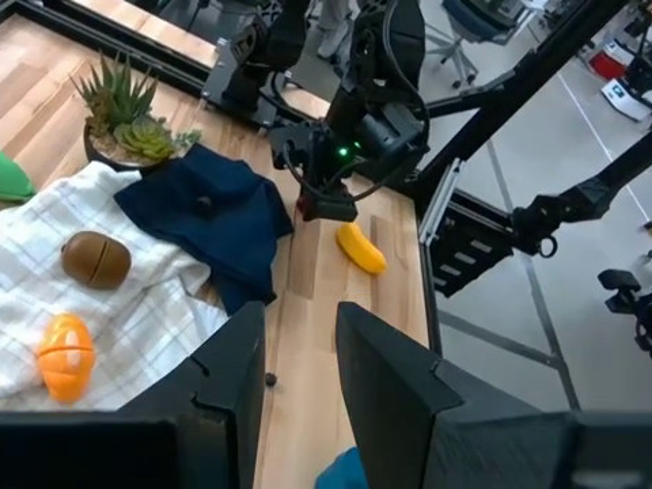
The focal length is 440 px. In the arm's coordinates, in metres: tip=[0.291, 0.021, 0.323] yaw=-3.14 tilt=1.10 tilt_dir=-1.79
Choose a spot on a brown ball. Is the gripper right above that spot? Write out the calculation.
Brown ball: pixel (94, 256)
Where the gripper would land: below the picture
Error right in the picture ≈ -0.073 m
Error up in the picture ≈ 0.213 m
Picture right, in the arm's axes = (cos(yaw), sin(yaw)) = (cos(-3.14), sin(-3.14)) = (-1.000, -0.002)
Picture up, in the arm's axes = (-sin(yaw), cos(yaw)) = (0.002, -1.000)
Move = error right · picture right + error up · picture up = -0.073 · (-1.000, -0.002) + 0.213 · (0.002, -1.000) = (0.073, -0.213) m
Target = tip + move = (0.291, 0.021) + (0.073, -0.213) = (0.364, -0.192) m
Length of the move = √(0.073² + (-0.213)²) = 0.225 m
Lined up (within 0.02 m)? 0.225 ≥ 0.02, so no
